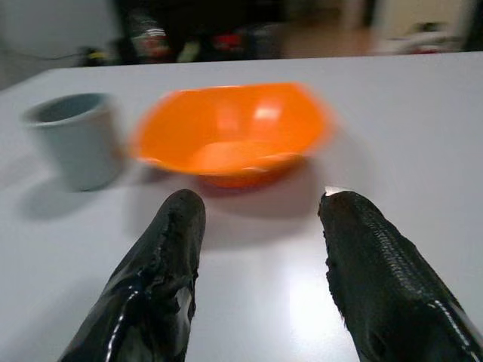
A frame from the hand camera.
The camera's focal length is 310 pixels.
Need the grey cup near (75, 136)'s length. (in centimetres) Just the number.
Answer: 10.3
Tell me which of the orange bowl near (230, 133) and the grey cup near (75, 136) is more distant from the lens.
Answer: orange bowl
